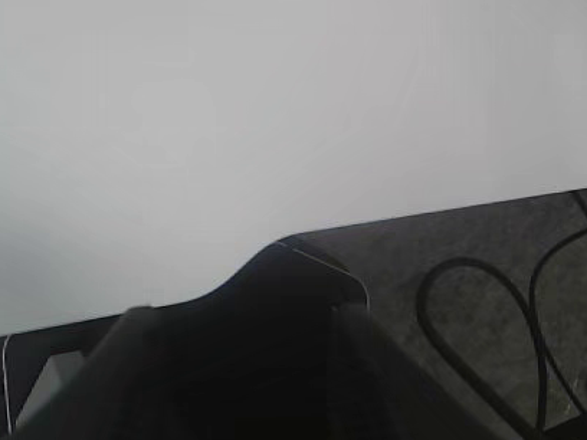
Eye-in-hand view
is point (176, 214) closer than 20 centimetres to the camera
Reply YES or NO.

NO.

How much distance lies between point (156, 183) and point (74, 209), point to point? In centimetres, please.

Approximately 4.2 centimetres.

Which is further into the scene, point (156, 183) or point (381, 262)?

Point (381, 262).

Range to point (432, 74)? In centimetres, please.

Approximately 41.2 centimetres.

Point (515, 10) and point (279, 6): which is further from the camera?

Point (515, 10).

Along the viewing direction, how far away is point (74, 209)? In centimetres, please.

Approximately 32.8 centimetres.

